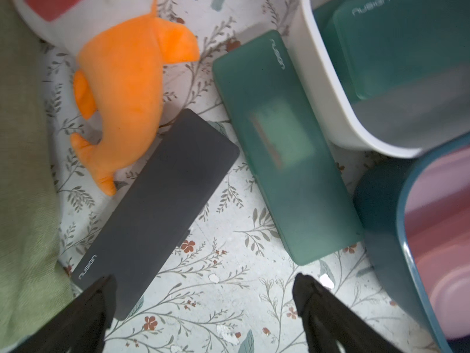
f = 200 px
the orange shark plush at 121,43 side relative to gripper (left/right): Left.
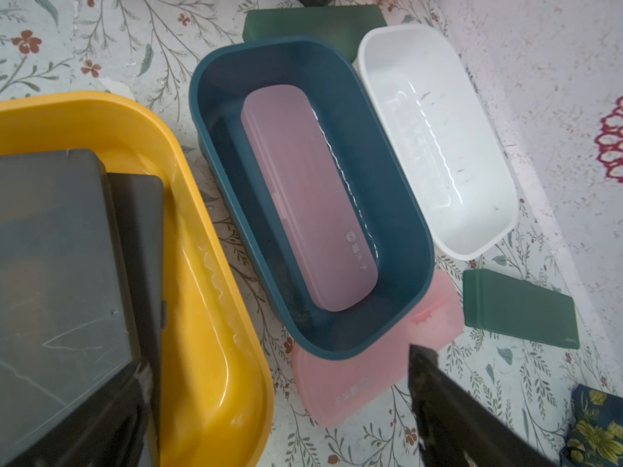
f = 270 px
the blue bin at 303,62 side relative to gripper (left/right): Right.
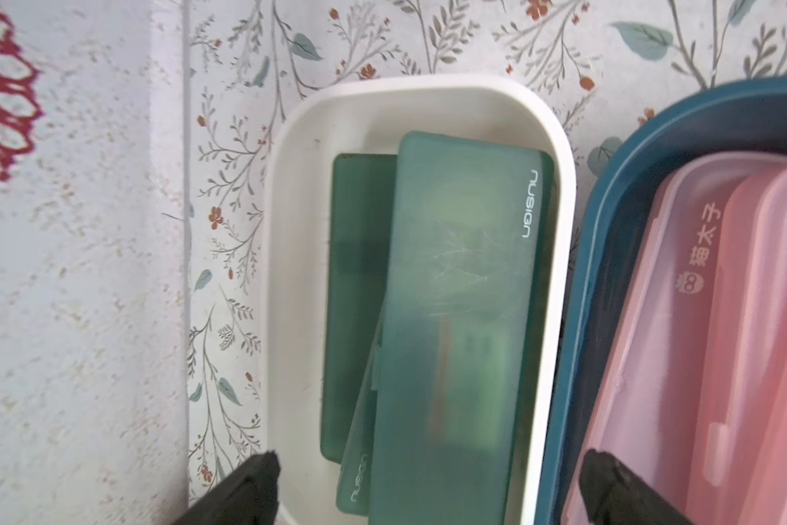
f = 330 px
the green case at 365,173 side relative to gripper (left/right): Left.
